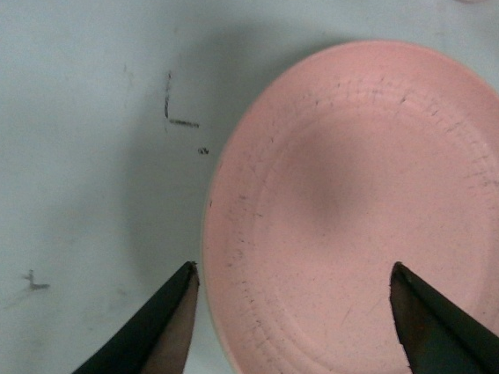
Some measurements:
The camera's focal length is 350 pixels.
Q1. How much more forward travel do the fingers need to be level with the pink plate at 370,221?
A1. Around 0.094 metres to go.

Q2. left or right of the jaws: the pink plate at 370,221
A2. Right for the pink plate at 370,221.

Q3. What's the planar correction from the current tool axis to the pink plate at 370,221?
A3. The gripper should go 0.060 metres right and 0.051 metres down.

